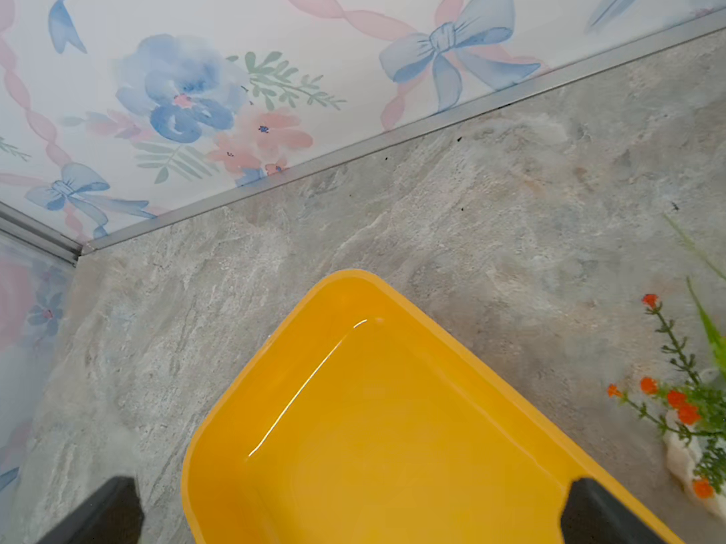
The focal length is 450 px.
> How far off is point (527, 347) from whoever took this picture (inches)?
15.5 inches from the camera.
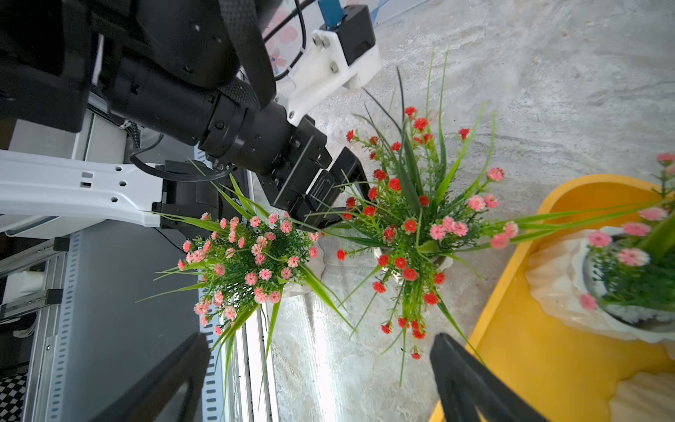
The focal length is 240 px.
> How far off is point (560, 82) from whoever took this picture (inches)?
12.0 inches from the camera.
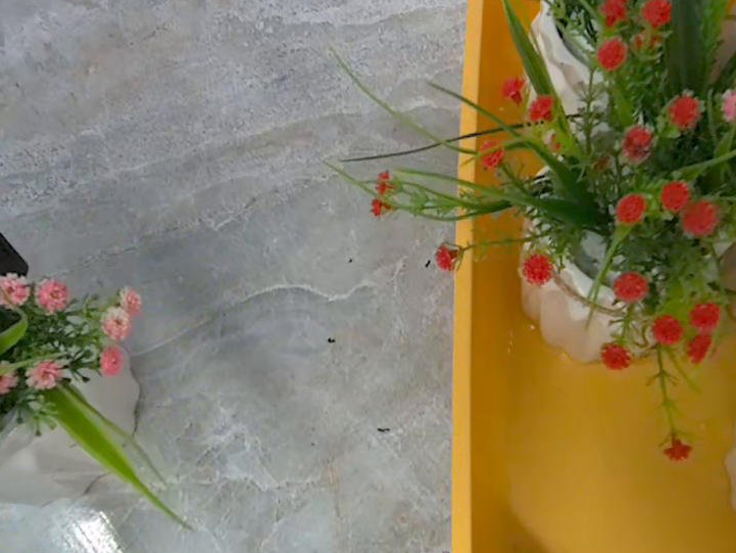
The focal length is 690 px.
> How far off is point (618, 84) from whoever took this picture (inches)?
9.1 inches from the camera.
